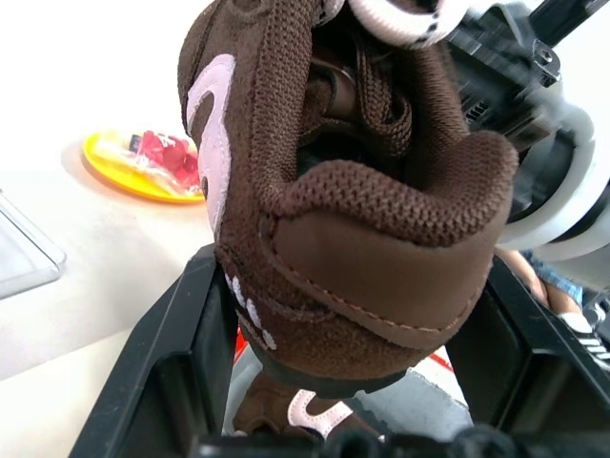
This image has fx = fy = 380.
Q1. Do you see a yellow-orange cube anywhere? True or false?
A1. False.

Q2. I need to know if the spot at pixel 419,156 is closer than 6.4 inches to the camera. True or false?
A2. True.

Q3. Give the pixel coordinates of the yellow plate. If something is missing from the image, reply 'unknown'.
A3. 142,171

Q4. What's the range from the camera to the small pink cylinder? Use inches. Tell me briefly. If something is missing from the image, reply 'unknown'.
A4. unknown

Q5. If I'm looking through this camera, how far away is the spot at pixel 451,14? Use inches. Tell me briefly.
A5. The z-distance from the camera to the spot at pixel 451,14 is 2.6 inches.

